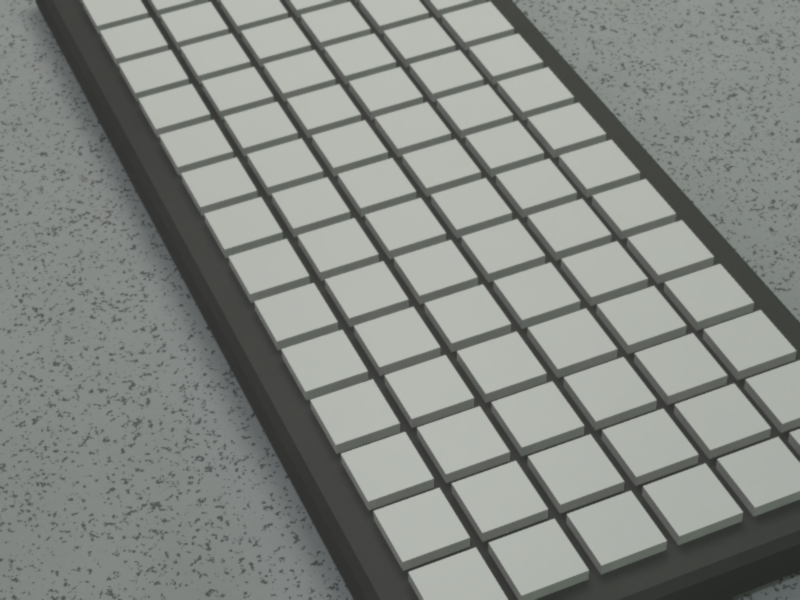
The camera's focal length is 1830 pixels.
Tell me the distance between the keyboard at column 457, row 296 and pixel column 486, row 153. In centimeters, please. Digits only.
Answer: 5.8
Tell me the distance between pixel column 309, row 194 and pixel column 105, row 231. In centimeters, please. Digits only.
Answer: 6.1
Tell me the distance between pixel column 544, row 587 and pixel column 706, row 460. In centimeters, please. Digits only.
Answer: 5.4
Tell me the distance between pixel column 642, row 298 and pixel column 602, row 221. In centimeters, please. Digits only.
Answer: 3.4
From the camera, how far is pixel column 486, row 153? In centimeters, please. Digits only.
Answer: 49.8
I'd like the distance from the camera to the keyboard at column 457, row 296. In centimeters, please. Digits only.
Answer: 45.6
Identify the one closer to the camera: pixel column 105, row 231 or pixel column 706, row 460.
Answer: pixel column 706, row 460
